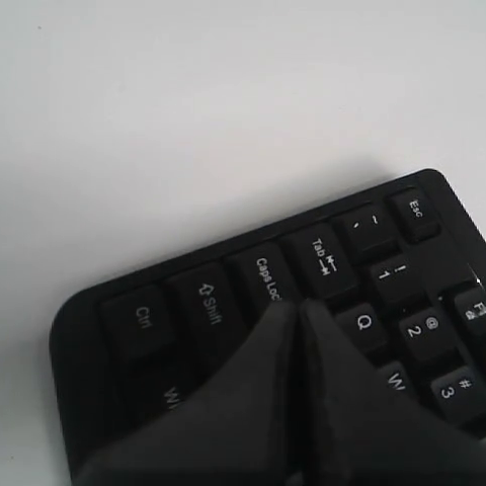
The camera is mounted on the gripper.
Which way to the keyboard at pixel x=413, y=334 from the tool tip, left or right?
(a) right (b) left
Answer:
a
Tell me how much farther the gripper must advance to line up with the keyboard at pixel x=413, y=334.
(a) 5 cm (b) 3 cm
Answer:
b
